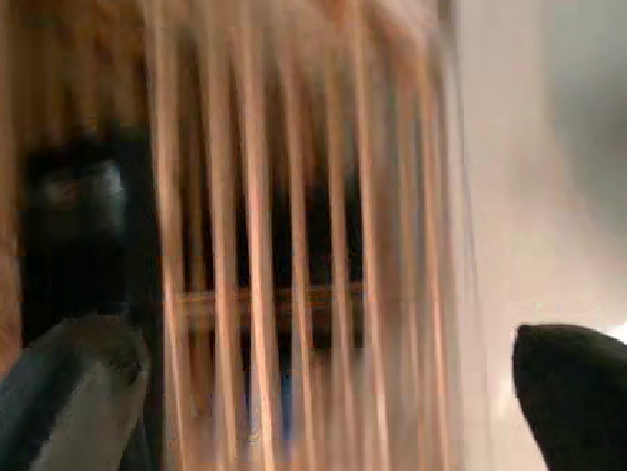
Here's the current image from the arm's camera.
Question: Range to pixel (x=518, y=93)?
Answer: ~26.4 in.

Question: What is the depth value of pixel (x=464, y=423)?
Answer: ~27.3 in.

Question: What is the distance between the camera and pixel (x=410, y=282)?
Answer: ~27.4 in.

Question: How far is pixel (x=410, y=282) away from pixel (x=604, y=368)?
Answer: ~24.6 in.

Question: Find the distance between pixel (x=126, y=344) and the camera.
Answer: ~3.3 in.

Question: Find the distance between pixel (x=163, y=269) and the camera.
Answer: ~13.9 in.

Question: What's the distance to pixel (x=550, y=50) from the camera position?
Answer: ~25.7 in.

Question: How far into the scene is pixel (x=604, y=368), counting from the camera?
Answer: ~3.0 in.

